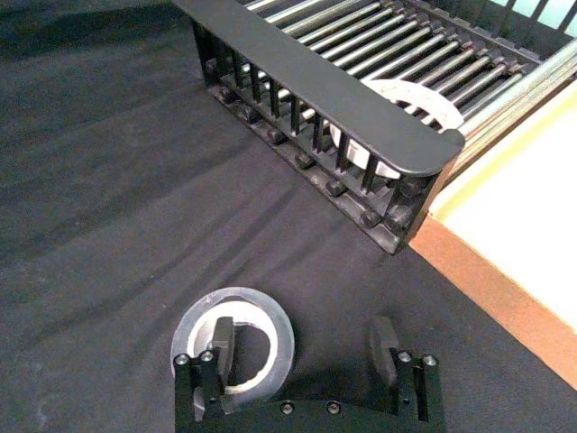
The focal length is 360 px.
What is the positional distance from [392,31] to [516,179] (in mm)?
198

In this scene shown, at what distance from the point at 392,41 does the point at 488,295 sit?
10.18 inches

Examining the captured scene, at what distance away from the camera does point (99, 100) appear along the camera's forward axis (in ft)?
1.016

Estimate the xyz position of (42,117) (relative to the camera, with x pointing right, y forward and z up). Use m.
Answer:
(-0.211, 0.299, 0.089)

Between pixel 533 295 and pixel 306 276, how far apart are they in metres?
0.115

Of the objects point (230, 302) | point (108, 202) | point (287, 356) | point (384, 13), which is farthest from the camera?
point (384, 13)

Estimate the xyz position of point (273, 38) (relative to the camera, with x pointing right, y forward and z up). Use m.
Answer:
(-0.010, 0.200, 0.104)

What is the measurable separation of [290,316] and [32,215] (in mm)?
193

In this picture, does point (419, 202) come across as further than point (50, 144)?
No

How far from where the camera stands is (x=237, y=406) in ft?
0.534

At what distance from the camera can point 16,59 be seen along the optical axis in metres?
0.347

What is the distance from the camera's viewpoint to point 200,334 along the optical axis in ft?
0.602

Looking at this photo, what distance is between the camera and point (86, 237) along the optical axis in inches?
9.16

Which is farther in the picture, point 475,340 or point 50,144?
point 50,144

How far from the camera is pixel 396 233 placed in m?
0.212

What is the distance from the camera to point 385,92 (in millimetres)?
279

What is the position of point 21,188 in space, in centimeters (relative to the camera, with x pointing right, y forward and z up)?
(-19.7, 25.7, 2.4)

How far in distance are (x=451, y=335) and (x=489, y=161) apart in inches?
4.08

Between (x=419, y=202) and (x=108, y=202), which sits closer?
(x=419, y=202)

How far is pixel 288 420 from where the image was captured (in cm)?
11.5

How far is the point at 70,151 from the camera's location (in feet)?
0.906

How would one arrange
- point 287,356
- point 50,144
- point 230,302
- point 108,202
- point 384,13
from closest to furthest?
point 287,356 → point 230,302 → point 108,202 → point 50,144 → point 384,13

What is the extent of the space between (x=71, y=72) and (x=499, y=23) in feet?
1.284
